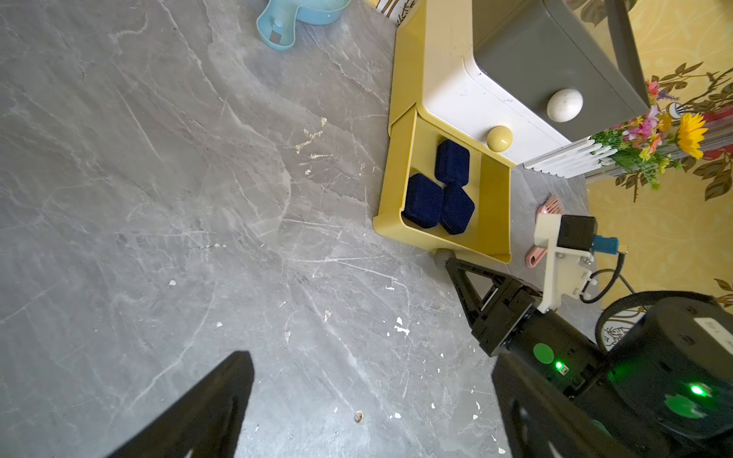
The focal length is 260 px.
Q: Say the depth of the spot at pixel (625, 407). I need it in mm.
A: approximately 180 mm
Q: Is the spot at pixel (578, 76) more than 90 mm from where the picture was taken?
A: yes
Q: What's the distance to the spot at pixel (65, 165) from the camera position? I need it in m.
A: approximately 0.193 m
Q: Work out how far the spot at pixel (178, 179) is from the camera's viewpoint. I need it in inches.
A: approximately 9.0 in
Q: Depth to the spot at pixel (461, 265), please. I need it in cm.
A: approximately 30.5 cm
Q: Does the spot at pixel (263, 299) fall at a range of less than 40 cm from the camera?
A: yes
